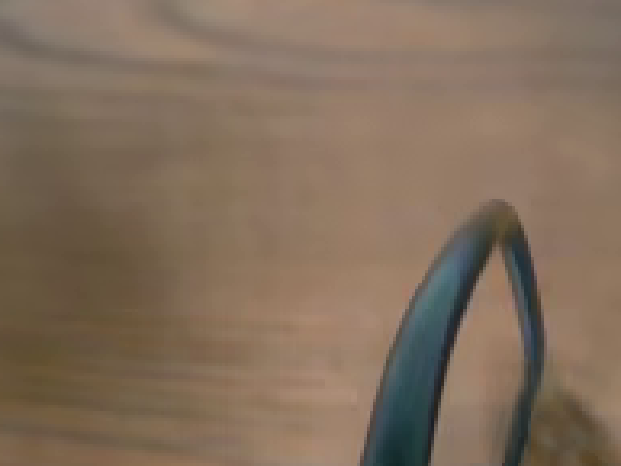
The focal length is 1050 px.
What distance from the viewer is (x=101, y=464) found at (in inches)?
14.96

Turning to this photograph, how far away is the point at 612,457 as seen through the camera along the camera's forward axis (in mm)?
335

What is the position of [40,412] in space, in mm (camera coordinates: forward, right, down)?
(393, -102, 68)

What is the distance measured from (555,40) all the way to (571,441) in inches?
5.83

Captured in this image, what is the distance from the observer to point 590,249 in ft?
1.180

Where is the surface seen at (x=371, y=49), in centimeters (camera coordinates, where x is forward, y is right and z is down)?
(40.7, 2.4, -7.1)

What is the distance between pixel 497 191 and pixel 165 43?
152 millimetres

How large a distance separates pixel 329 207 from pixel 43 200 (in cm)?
12.0

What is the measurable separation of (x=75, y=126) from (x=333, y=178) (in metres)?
0.114

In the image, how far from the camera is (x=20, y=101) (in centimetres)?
44.2

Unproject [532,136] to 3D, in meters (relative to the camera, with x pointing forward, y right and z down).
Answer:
(0.378, 0.080, -0.035)

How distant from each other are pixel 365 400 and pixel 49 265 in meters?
0.140

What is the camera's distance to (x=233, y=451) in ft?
1.210

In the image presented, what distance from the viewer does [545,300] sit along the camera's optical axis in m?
0.357

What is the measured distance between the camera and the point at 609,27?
38.4 centimetres

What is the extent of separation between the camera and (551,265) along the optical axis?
361mm

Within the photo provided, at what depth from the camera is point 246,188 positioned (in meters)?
0.401
